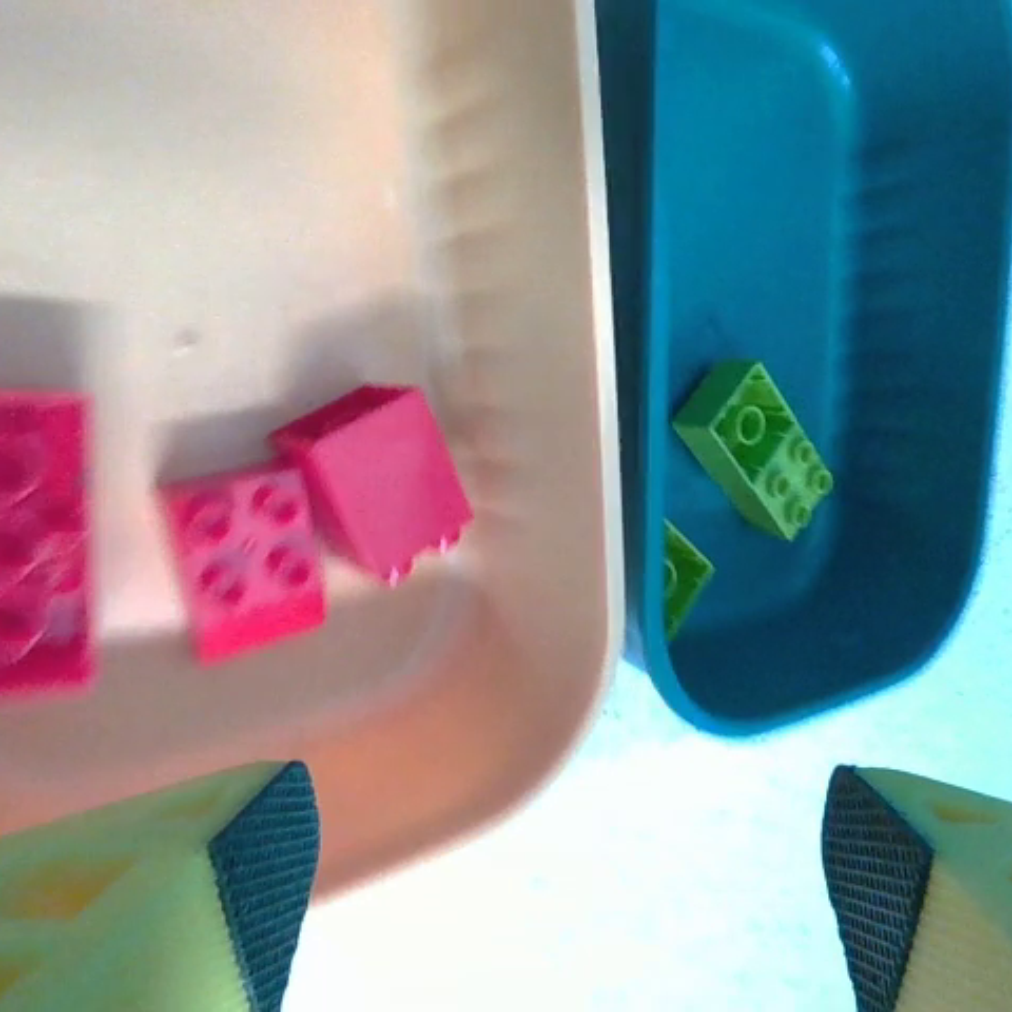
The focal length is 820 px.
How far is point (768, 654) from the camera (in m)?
0.294
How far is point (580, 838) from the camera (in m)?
0.301
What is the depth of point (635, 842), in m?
0.317
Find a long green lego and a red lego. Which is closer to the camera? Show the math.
Long green lego: at (738, 426), depth: about 28.0 cm
Red lego: at (374, 458), depth: about 19.7 cm
Compare the depths: 19.7 < 28.0
Closer to the camera: red lego
